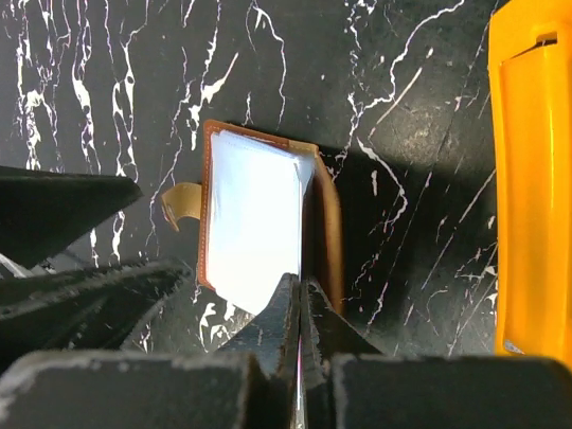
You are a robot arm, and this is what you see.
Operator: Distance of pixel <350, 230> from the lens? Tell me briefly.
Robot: Somewhere near 19.8 centimeters.
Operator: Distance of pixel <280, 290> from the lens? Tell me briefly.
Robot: Somewhere near 12.5 centimeters.
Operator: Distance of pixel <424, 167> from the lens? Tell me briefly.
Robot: Somewhere near 17.1 centimeters.
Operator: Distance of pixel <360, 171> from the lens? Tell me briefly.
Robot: Somewhere near 19.0 centimeters.
